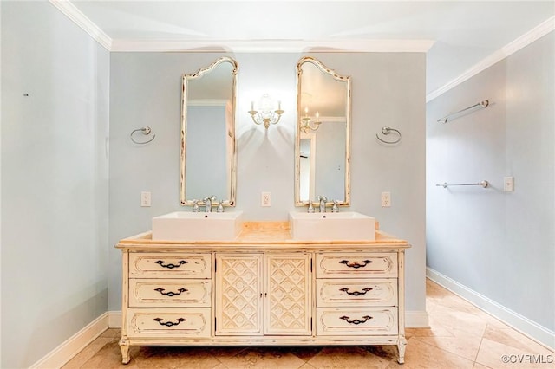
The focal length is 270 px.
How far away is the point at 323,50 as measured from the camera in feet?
7.09

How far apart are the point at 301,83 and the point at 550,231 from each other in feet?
6.95

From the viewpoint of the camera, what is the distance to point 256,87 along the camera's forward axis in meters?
2.17

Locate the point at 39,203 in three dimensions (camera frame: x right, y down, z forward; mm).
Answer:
(-1360, 111, 1526)

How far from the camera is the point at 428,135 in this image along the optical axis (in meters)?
3.39

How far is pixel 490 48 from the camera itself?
2.25m

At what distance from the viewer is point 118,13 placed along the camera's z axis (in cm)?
182

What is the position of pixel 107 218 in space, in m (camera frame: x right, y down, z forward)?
(-1.36, 0.27, 2.14)

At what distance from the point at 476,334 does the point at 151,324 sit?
234 centimetres

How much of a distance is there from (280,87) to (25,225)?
1.87m

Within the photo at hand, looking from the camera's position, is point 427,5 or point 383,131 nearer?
point 427,5

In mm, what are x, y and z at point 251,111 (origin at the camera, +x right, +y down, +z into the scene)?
(-207, -574, 2094)

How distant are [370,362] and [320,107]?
184cm

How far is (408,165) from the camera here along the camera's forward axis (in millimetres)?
2182

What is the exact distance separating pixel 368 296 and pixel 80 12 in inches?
104

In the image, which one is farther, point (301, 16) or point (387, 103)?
point (387, 103)

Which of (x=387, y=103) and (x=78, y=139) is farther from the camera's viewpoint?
(x=387, y=103)

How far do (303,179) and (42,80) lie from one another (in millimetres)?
1778

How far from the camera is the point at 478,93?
2.58 m

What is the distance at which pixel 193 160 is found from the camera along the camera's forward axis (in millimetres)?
2154

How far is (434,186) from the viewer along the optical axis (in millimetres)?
3293
